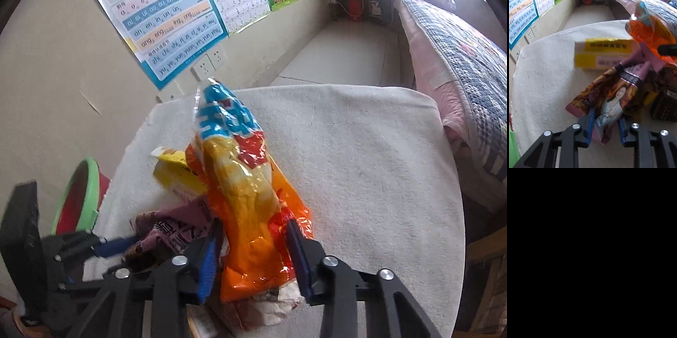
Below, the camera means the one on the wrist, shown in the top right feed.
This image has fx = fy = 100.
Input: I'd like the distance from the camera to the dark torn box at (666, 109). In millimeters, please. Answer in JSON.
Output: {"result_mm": 110}
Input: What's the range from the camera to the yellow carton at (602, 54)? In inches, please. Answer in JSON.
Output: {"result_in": 5.7}
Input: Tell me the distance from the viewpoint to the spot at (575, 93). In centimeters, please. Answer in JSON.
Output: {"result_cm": 16.7}
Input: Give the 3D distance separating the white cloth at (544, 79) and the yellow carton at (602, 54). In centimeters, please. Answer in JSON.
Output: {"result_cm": 12.8}
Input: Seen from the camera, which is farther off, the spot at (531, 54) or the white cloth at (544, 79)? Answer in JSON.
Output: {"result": "spot at (531, 54)"}
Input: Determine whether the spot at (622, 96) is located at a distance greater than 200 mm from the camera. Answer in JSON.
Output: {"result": false}
